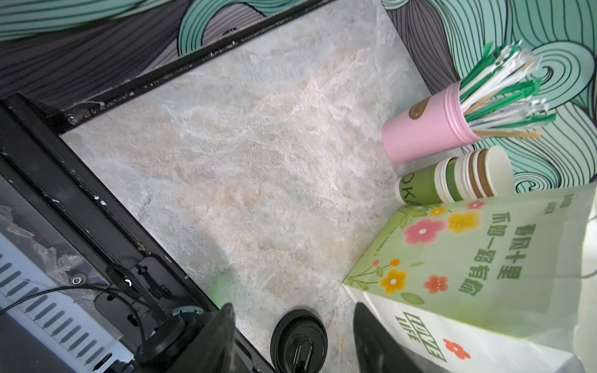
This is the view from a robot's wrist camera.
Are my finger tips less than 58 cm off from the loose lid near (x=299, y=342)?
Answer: Yes
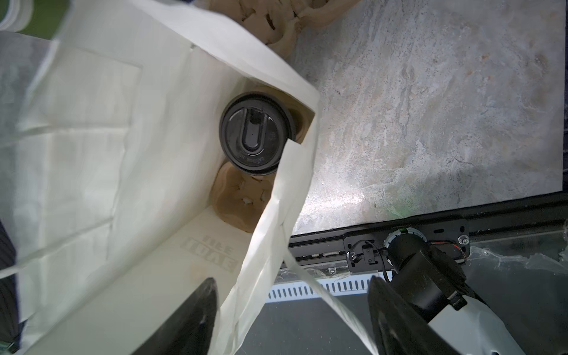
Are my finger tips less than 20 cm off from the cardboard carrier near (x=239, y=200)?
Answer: No
